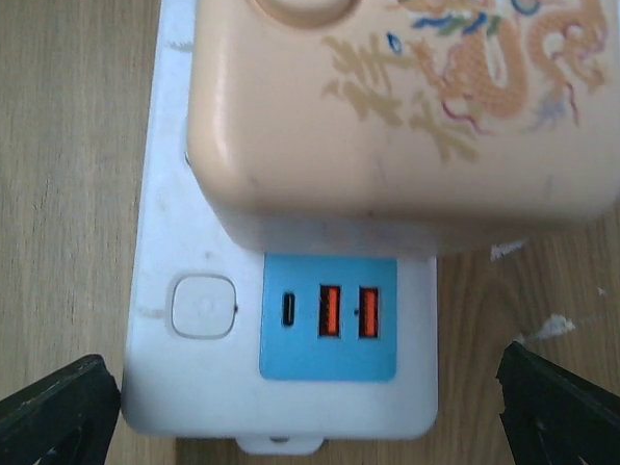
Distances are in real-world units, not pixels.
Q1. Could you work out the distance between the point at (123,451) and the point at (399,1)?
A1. about 13.5 centimetres

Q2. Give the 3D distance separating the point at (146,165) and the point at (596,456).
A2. about 11.1 centimetres

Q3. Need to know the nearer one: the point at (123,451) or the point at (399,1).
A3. the point at (399,1)

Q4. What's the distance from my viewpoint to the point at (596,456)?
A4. about 6.6 centimetres

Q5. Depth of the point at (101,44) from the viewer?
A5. about 13.8 centimetres

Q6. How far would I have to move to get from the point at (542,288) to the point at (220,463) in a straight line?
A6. about 12.0 centimetres

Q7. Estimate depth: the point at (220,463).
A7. about 12.2 centimetres

